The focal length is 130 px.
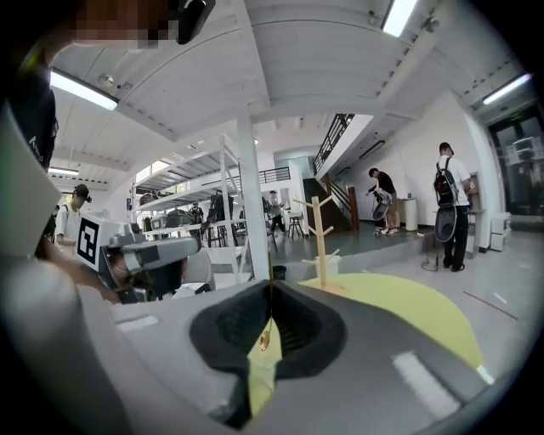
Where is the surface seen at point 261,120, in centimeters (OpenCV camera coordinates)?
(-21.1, -172.4, 197.7)

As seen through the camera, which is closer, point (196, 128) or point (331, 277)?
point (331, 277)

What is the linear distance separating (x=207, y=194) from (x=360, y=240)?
10.111 feet

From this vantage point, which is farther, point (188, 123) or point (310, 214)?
point (310, 214)

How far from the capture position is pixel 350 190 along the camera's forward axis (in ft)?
11.919

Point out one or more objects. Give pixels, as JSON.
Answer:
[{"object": "spoon", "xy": [265, 341]}]

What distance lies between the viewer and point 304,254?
2.314 meters

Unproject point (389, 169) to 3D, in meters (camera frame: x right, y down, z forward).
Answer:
(3.627, -1.465, 3.046)

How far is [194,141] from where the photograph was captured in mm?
2166

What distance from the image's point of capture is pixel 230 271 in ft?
7.073

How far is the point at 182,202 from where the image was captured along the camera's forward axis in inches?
78.30

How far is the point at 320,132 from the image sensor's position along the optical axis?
703.0cm

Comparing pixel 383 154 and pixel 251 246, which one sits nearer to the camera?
pixel 251 246

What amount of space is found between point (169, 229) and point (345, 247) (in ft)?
9.746

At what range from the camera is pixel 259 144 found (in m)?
7.285

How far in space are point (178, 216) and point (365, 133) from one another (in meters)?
4.319

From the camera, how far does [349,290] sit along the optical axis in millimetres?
392

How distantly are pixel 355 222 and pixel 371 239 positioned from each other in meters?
1.330
